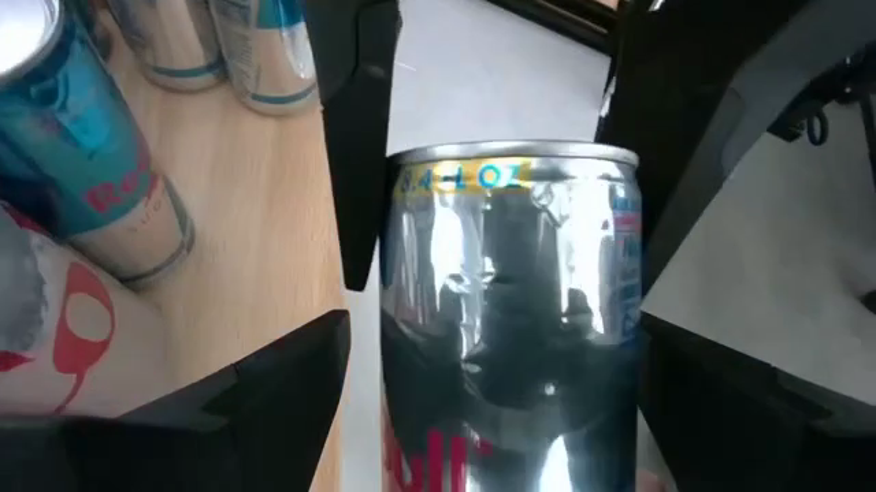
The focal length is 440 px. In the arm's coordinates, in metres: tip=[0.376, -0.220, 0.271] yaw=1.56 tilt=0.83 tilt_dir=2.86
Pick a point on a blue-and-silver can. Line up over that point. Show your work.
Blue-and-silver can: pixel (80, 182)
Spot straight below the gripper: (483, 327)
Gap right in the picture ≈ -0.116 m
Gap up in the picture ≈ 0.048 m
Picture right, in the arm's axes = (cos(yaw), sin(yaw)) = (cos(1.56), sin(1.56)) = (0.011, 1.000)
Picture up, in the arm's axes = (-sin(yaw), cos(yaw)) = (-1.000, 0.011)
Move = gap right · picture right + gap up · picture up = -0.116 · (0.011, 1.000) + 0.048 · (-1.000, 0.011) = (-0.049, -0.115) m
New position = tip + move = (0.376, -0.220) + (-0.049, -0.115) = (0.327, -0.335) m
Length of the move = √((-0.049)² + (-0.115)²) = 0.125 m
Lined up to begin with (within 0.02 m)? 0.125 ≥ 0.02, so no
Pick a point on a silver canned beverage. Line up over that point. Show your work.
Silver canned beverage: pixel (512, 291)
Spot straight below the gripper: (483, 327)
Gap right in the picture ≈ -0.010 m (measured parallel to the ground, though from here the point appears right of the landing spot)
Gap up in the picture ≈ -0.005 m (measured parallel to the ground, though from here the point appears above the landing spot)
Picture right, in the arm's axes = (cos(yaw), sin(yaw)) = (cos(1.56), sin(1.56)) = (0.011, 1.000)
Picture up, in the arm's axes = (-sin(yaw), cos(yaw)) = (-1.000, 0.011)
Move = gap right · picture right + gap up · picture up = -0.010 · (0.011, 1.000) + (-0.005) · (-1.000, 0.011) = (0.005, -0.010) m
New position = tip + move = (0.376, -0.220) + (0.005, -0.010) = (0.381, -0.230) m
Length of the move = √(0.005² + (-0.010)²) = 0.011 m
Lined up to begin with (within 0.02 m)? 0.011 < 0.02, so yes
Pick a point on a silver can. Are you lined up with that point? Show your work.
Silver can: pixel (166, 26)
Spot straight below the gripper: (483, 327)
Gap right in the picture ≈ -0.130 m
Gap up in the picture ≈ 0.166 m
Picture right, in the arm's axes = (cos(yaw), sin(yaw)) = (cos(1.56), sin(1.56)) = (0.011, 1.000)
Picture up, in the arm's axes = (-sin(yaw), cos(yaw)) = (-1.000, 0.011)
Move = gap right · picture right + gap up · picture up = -0.130 · (0.011, 1.000) + 0.166 · (-1.000, 0.011) = (-0.167, -0.128) m
New position = tip + move = (0.376, -0.220) + (-0.167, -0.128) = (0.209, -0.348) m
Length of the move = √((-0.167)² + (-0.128)²) = 0.210 m
Lined up (within 0.02 m)? 0.210 ≥ 0.02, so no
